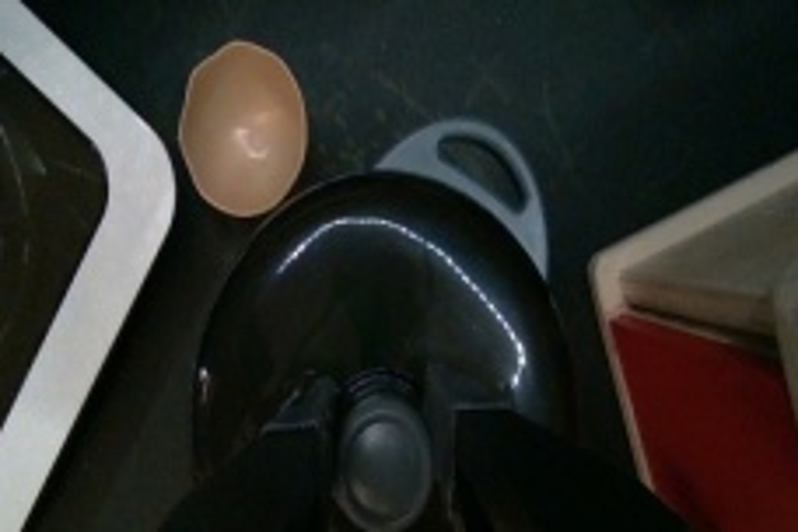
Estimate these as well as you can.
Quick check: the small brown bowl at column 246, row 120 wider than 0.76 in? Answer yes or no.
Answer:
Yes.
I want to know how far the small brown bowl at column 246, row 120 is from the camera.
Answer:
The depth is 19.8 cm.
